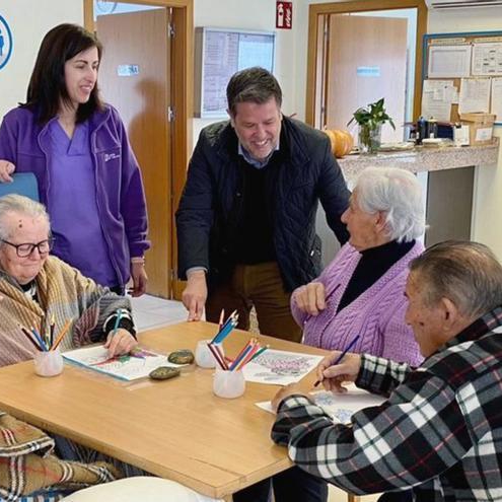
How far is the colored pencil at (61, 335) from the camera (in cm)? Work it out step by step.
Edge pixels: (69, 319), (51, 351)
Real size across the view ≈ 9.3 cm
Size in pixels = √((69 - 51)² + (351 - 319)²) = 37 px
Focal length ≈ 880 px
Distance = focal length · real size / size in pixels = 880 · 9.3 / 37 = 221.2 cm
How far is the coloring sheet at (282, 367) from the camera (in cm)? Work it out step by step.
Edge pixels: (242, 372), (323, 356)
Real size across the view ≈ 20.8 cm
Size in pixels = √((323 - 242)² + (372 - 356)²) = 83 px
Distance = focal length · real size / size in pixels = 880 · 20.8 / 83 = 220.5 cm
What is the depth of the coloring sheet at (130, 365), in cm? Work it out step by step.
Edge pixels: (70, 350), (183, 366)
Real size across the view ≈ 29.8 cm
Size in pixels = √((183 - 70)² + (366 - 350)²) = 114 px
Distance = focal length · real size / size in pixels = 880 · 29.8 / 114 = 230.0 cm
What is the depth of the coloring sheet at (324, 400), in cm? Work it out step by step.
Edge pixels: (267, 412), (380, 396)
Real size across the view ≈ 25.4 cm
Size in pixels = √((380 - 267)² + (412 - 396)²) = 114 px
Distance = focal length · real size / size in pixels = 880 · 25.4 / 114 = 196.1 cm
